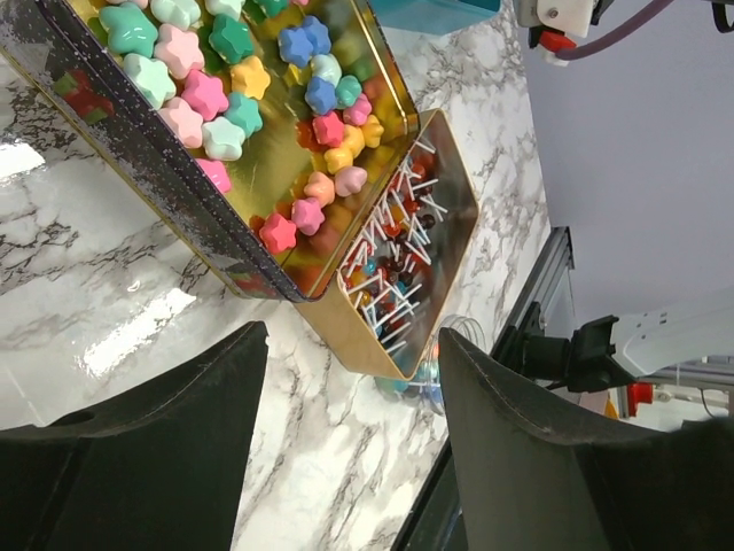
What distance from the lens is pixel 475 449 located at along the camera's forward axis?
0.10 m

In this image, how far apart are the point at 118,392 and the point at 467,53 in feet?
1.62

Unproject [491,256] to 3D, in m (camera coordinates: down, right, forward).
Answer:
(-0.031, 0.155, 0.574)

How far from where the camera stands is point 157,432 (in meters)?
0.07

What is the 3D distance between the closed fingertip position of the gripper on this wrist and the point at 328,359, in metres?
0.18

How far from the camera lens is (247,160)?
0.26 metres

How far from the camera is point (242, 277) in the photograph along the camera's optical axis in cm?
23.8

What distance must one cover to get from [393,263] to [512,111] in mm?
388

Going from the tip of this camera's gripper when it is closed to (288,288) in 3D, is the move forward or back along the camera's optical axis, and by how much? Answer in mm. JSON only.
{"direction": "forward", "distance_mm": 75}

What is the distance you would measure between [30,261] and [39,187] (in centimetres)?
3.0

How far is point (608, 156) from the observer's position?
74.2 centimetres

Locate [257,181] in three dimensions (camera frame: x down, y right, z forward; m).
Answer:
(-0.059, -0.067, 0.266)

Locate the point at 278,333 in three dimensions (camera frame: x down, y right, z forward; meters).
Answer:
(0.033, -0.059, 0.287)

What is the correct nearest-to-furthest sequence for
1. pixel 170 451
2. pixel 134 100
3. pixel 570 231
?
1. pixel 170 451
2. pixel 134 100
3. pixel 570 231

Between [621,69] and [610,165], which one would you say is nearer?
[621,69]

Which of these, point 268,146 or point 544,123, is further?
point 544,123

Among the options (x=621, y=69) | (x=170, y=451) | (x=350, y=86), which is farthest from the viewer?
(x=621, y=69)

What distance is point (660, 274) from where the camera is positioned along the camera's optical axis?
0.80 metres

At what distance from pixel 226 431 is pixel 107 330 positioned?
0.13m

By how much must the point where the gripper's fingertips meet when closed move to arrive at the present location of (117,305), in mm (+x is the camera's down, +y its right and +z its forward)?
(-7, -111, 58)

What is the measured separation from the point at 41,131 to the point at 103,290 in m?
0.07

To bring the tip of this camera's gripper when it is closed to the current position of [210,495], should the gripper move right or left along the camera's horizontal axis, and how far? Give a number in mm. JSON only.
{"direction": "left", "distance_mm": 29}

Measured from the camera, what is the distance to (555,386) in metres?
0.61

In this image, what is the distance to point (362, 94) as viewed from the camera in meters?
0.32

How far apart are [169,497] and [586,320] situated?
984 millimetres

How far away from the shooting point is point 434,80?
0.45 meters

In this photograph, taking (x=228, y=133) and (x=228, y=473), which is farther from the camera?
(x=228, y=133)
